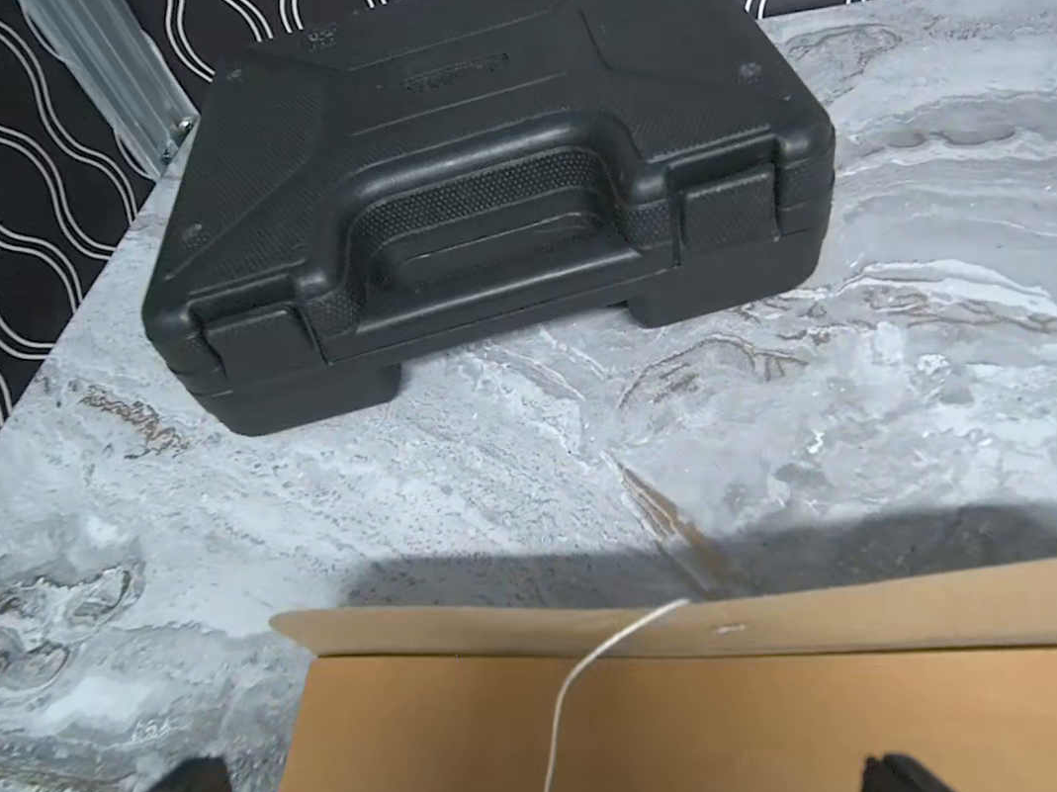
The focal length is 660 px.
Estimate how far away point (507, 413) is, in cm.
23.8
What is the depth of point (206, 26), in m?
0.433
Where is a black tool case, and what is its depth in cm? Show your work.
Pixel: (542, 141)
Opposite edges: (157, 265), (803, 84)
Apparent size = √((803 − 157)² + (265 − 84)²) = 671 px
Real size ≈ 21.7 cm
Depth = focal length × real size ÷ apparent size = 660 × 21.7 ÷ 671 = 21.3 cm
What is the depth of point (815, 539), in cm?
19.2
